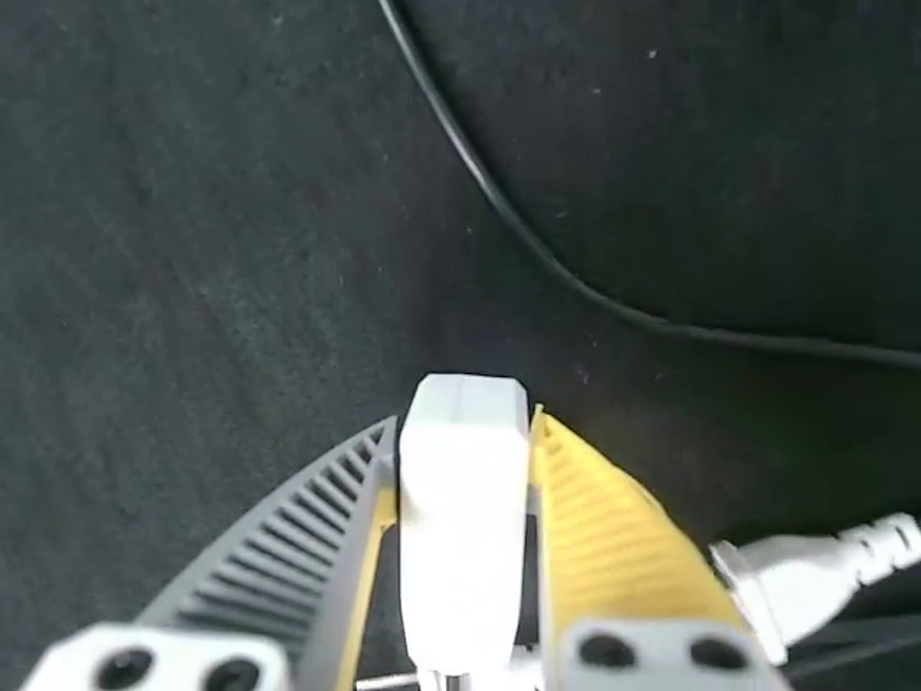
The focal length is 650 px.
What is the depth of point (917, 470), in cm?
12.3
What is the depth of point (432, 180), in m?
0.109
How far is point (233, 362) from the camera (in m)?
0.121
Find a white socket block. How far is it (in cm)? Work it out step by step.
Location: (461, 475)
Opposite edges: (399, 531), (524, 531)
Size in the image = 524 − 399 = 125 px
Real size ≈ 2.2 cm
Depth = focal length × real size ÷ size in the image = 650 × 2.2 ÷ 125 = 11.4 cm
